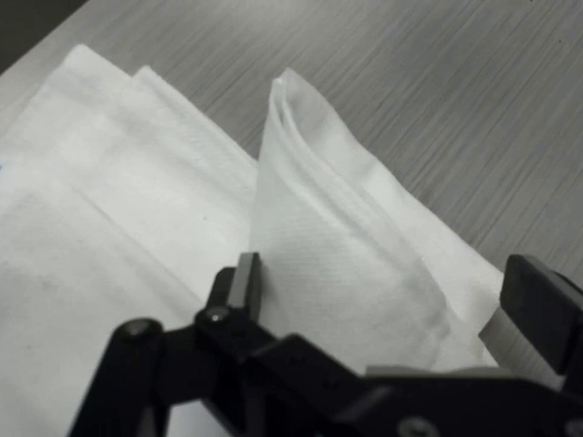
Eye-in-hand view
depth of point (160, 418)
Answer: Roughly 9.5 cm from the viewpoint.
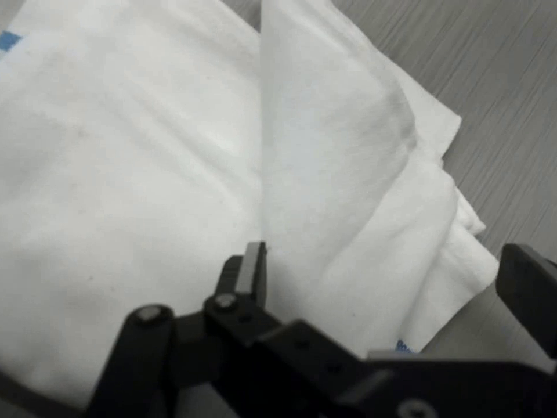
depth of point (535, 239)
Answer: Roughly 25.9 cm from the viewpoint.
